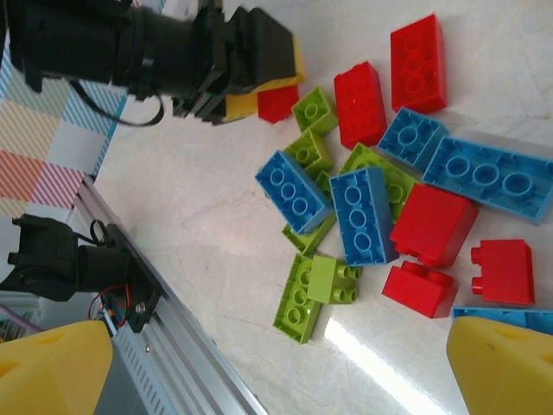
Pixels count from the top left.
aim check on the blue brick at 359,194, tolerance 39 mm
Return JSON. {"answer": false}
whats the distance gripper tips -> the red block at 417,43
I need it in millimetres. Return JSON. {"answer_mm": 230}
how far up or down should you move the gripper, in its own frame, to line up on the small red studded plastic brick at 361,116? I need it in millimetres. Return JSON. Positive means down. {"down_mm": -22}
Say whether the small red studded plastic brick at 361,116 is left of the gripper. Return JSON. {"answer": false}
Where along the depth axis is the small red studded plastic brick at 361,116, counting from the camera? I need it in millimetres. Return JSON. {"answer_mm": 257}
